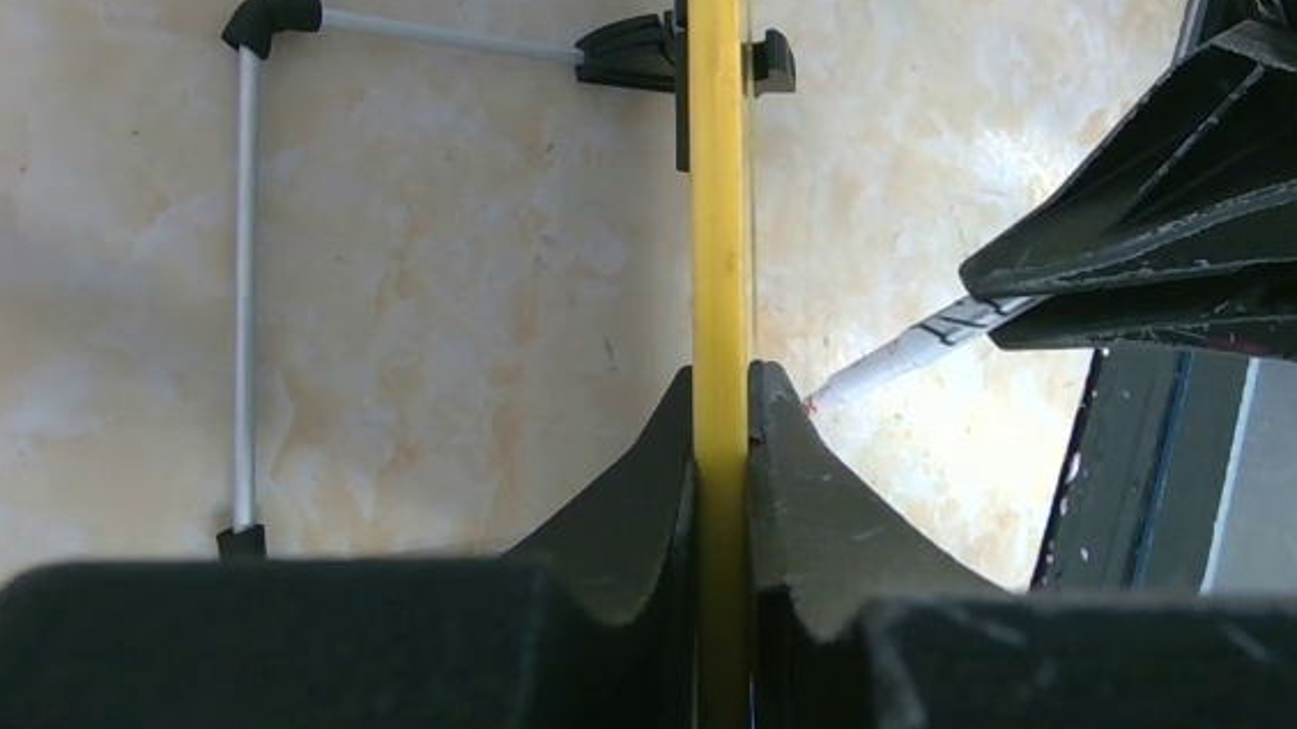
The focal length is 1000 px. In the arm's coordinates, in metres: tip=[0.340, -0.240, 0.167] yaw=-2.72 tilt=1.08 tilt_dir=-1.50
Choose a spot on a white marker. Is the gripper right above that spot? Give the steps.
White marker: at (967, 318)
Spot straight below the gripper: (426, 378)
Gap right in the image ≈ 0.097 m
Gap up in the image ≈ 0.016 m
Image right, in the arm's axes = (cos(yaw), sin(yaw)) = (cos(-2.72), sin(-2.72)) = (-0.912, -0.409)
Image up, in the arm's axes = (-sin(yaw), cos(yaw)) = (0.409, -0.912)
Move = gap right × image right + gap up × image up = 0.097 × (-0.912, -0.409) + 0.016 × (0.409, -0.912) = (-0.082, -0.054) m
New position = tip + move = (0.340, -0.240) + (-0.082, -0.054) = (0.258, -0.294) m
Length of the move = √((-0.082)² + (-0.054)²) = 0.098 m
Lined up (within 0.02 m)? 0.098 ≥ 0.02, so no
